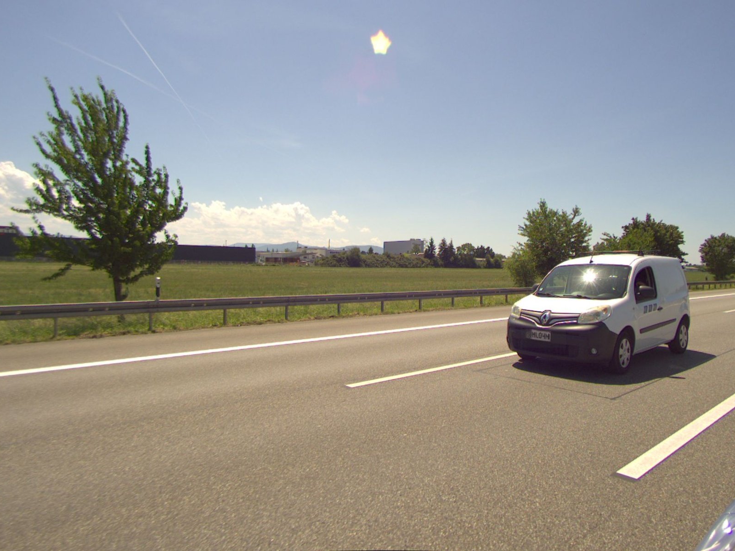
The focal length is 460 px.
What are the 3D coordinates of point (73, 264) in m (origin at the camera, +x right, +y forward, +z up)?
(-9.97, 15.96, 0.36)

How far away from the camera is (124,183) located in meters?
16.5

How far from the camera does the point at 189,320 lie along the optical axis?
1468cm

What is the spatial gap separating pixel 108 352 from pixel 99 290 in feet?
122

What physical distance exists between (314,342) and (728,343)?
28.3 ft

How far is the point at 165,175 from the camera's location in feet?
57.3

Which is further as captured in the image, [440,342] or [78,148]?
[78,148]

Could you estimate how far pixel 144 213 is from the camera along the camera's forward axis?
53.3ft

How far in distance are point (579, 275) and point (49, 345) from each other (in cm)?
1069

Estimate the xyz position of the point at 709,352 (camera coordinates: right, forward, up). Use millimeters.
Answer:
(6254, 8103, -1360)

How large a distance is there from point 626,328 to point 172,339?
890 cm

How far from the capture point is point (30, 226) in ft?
47.8

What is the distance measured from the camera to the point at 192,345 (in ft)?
30.3

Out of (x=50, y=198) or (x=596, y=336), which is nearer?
(x=596, y=336)

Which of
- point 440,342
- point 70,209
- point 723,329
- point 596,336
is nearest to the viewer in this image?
point 596,336

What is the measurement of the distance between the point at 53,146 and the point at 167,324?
6.63 meters

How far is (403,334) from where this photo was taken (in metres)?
10.9

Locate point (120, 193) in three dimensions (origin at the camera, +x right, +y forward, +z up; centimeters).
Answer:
(-888, 1679, 284)

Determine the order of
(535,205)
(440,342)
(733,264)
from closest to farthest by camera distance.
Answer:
(440,342) → (535,205) → (733,264)

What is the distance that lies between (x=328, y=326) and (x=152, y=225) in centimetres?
868

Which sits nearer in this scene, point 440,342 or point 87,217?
point 440,342

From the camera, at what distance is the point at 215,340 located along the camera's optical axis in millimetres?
10008

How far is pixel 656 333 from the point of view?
7.31 meters
